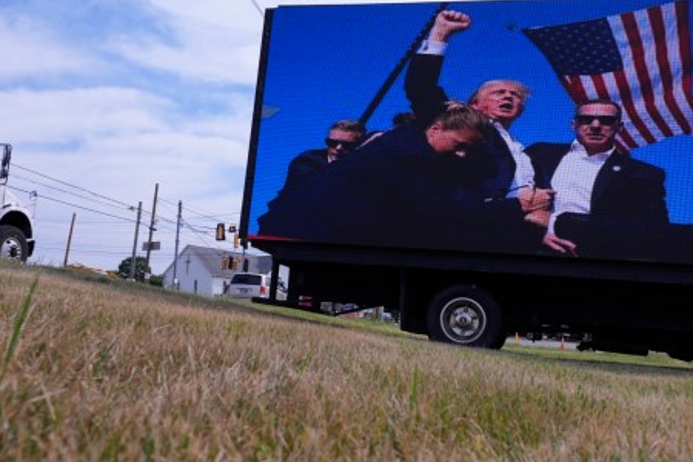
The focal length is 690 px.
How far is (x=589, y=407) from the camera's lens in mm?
2925

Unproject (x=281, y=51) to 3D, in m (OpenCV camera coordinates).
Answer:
(-0.92, -2.62, 10.12)

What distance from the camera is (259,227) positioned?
9762 millimetres

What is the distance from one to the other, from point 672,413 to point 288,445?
202 centimetres

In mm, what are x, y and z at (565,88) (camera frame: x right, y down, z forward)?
(2872, -1851, 8736)

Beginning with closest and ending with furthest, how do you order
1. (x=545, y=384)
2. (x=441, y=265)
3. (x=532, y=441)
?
(x=532, y=441) → (x=545, y=384) → (x=441, y=265)

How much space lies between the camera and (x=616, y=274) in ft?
27.5

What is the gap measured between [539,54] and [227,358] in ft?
23.8

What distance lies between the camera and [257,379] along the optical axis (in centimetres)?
252

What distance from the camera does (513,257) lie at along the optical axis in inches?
350

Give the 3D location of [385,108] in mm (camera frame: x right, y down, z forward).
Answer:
(565, -1671, 9357)

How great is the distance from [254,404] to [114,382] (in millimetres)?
432

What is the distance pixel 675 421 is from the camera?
2.73m

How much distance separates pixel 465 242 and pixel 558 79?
96.5 inches

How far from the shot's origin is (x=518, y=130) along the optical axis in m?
8.82

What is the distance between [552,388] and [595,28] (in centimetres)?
681

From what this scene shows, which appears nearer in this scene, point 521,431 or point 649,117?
point 521,431

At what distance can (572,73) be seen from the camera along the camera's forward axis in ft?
28.8

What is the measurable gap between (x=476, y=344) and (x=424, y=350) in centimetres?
386

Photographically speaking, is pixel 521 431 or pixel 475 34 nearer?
pixel 521 431

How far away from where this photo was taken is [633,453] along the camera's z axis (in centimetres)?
194

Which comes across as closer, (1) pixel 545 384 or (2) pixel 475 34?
(1) pixel 545 384

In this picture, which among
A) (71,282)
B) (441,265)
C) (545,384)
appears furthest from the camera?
(441,265)
